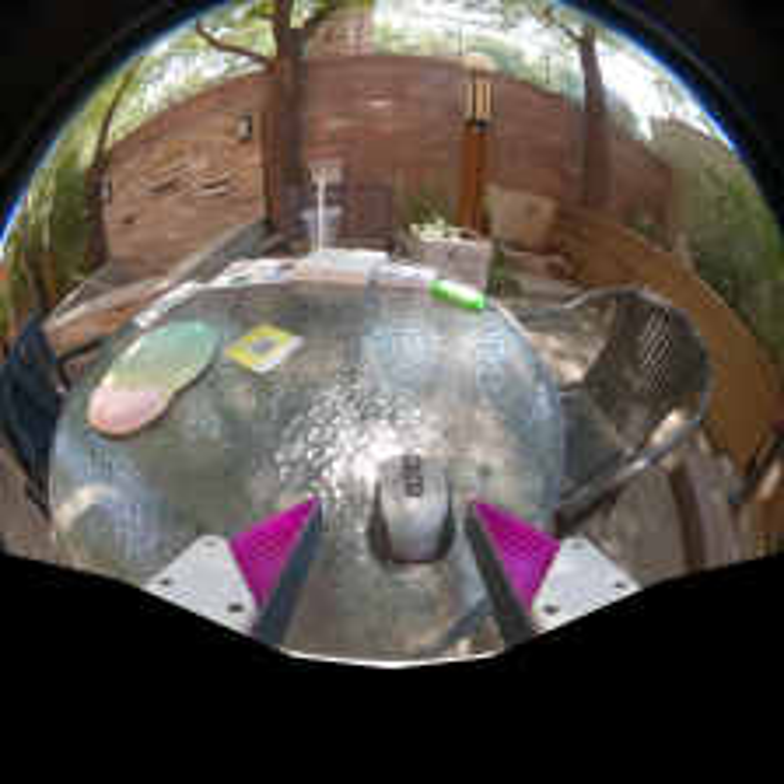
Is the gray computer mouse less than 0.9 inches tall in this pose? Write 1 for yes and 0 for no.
0
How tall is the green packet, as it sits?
0.7 inches.
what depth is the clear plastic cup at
22.4 inches.
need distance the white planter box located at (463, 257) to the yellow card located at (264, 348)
62.3 inches.
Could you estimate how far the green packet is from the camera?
18.8 inches.
